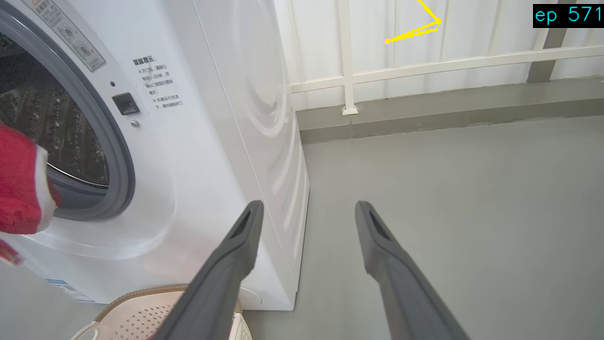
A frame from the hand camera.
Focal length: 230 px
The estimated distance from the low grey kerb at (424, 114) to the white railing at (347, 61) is 38 centimeters.
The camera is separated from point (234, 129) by 28 centimeters.
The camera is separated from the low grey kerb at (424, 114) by 96 centimeters.
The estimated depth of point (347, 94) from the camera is 101 centimeters.
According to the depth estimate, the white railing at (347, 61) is 94 centimeters from the camera.
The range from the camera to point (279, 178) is 44 centimeters.
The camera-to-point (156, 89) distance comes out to 21 centimeters.
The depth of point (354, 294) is 49 centimeters.
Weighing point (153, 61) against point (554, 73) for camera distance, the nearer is point (153, 61).
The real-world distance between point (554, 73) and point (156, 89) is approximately 156 centimeters.
